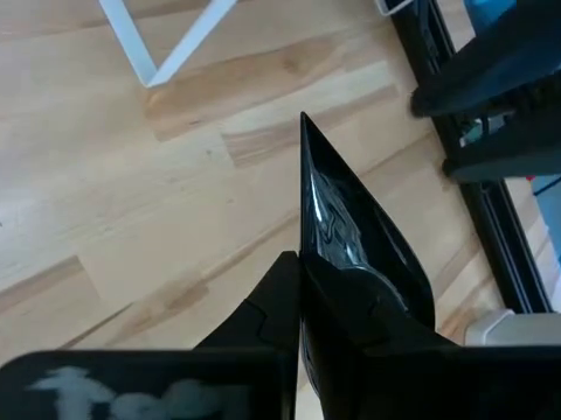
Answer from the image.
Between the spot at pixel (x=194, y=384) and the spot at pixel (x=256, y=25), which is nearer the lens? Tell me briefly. The spot at pixel (x=194, y=384) is closer.
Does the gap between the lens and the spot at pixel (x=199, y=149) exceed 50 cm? no
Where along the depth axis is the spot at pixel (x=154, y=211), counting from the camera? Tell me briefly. 25.6 cm or so.
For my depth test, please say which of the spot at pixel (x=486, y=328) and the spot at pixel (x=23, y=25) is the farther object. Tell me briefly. The spot at pixel (x=486, y=328) is further.
